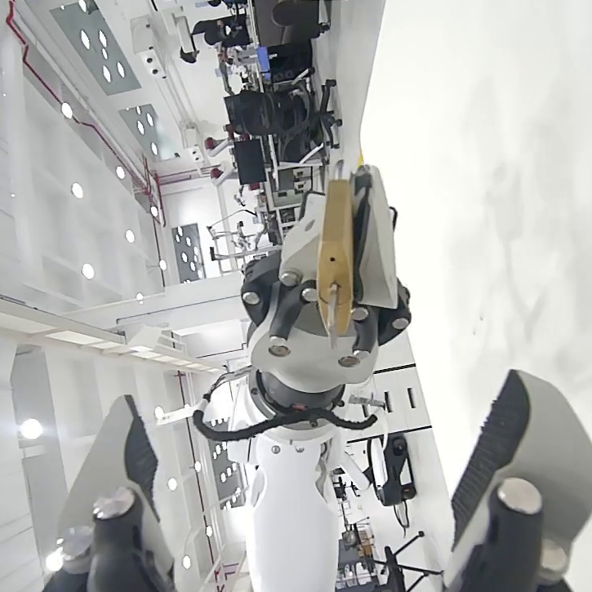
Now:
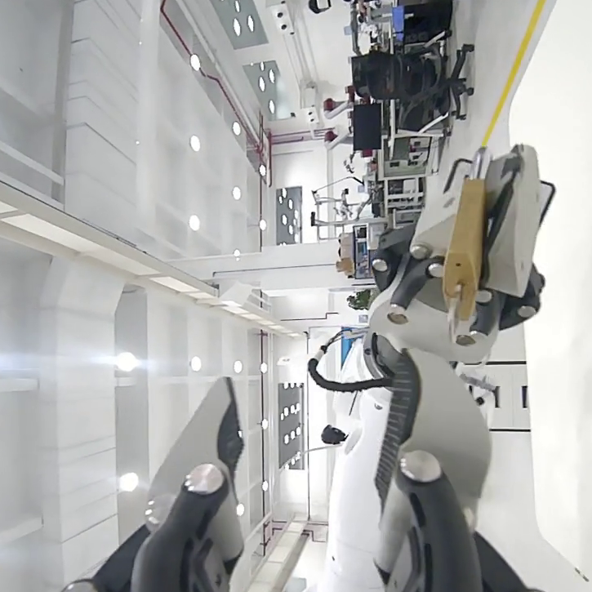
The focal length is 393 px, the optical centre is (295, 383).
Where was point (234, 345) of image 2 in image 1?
[151, 391]
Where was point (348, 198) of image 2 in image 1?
[244, 230]
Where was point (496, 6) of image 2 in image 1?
[349, 42]
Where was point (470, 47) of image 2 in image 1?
[333, 82]
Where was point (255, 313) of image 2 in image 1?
[169, 355]
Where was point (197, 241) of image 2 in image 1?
[94, 289]
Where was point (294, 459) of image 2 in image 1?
[234, 496]
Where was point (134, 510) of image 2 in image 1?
hidden
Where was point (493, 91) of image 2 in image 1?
[357, 121]
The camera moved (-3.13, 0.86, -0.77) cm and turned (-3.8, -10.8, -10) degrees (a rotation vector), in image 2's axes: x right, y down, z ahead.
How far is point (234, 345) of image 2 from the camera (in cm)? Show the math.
In image 1: (151, 391)
Lens distortion: small
Corrected for the turn = (151, 391) rotated by (3.8, 10.8, 10) degrees = (233, 347)
Shift in y = 347 - 345 = 2 px, too small to triangulate
Estimated depth: about 619.3 cm
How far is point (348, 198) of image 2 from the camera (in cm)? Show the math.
In image 1: (244, 230)
Lens distortion: small
Corrected for the turn = (244, 230) rotated by (3.8, 10.8, 10) degrees = (348, 199)
Shift in y = 199 - 198 = 1 px, too small to triangulate
Estimated depth: about 597.6 cm
